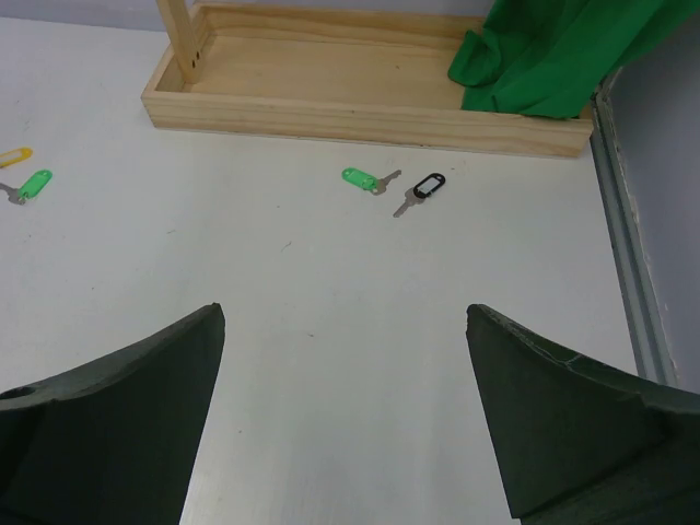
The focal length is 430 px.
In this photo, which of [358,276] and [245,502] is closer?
[245,502]

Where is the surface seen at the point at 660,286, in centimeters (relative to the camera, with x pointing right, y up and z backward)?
(33.6, -2.4, -45.7)

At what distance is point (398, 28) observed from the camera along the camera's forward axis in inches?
25.64

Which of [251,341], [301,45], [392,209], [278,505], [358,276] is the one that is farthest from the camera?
[301,45]

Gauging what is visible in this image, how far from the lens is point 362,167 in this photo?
0.539 m

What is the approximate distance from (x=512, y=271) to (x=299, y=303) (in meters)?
0.232

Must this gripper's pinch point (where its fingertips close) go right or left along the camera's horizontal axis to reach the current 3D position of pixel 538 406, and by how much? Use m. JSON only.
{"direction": "right", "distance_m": 0.044}

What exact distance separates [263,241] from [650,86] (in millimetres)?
511

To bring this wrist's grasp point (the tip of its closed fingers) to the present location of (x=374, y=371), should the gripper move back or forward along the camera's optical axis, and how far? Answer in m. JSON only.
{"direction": "forward", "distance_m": 0.255}

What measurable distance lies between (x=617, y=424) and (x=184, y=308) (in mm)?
428

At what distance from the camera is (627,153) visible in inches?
21.78

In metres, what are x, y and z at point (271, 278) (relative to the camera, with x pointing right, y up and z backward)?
(-0.083, -0.015, -0.457)

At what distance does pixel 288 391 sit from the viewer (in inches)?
15.54

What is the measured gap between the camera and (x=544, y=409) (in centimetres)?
9.2

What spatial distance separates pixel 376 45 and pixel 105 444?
70.8 centimetres

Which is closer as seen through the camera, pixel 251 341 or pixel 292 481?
pixel 292 481

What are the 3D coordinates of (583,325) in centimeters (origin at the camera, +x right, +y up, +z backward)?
(23.7, -6.2, -42.9)

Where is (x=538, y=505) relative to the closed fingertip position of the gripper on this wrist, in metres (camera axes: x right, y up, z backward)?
(0.044, -0.037, 0.055)

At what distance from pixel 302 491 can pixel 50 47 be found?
0.765m

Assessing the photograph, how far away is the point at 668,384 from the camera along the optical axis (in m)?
0.400

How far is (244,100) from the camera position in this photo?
0.529 m

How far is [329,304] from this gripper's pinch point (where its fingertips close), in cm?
29.3

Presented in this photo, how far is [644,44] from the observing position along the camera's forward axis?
1.400 feet

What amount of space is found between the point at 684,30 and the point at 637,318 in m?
0.333

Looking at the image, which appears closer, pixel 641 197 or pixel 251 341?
pixel 251 341

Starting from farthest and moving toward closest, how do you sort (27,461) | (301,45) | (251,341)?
(301,45) > (251,341) > (27,461)

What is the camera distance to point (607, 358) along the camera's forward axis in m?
0.412
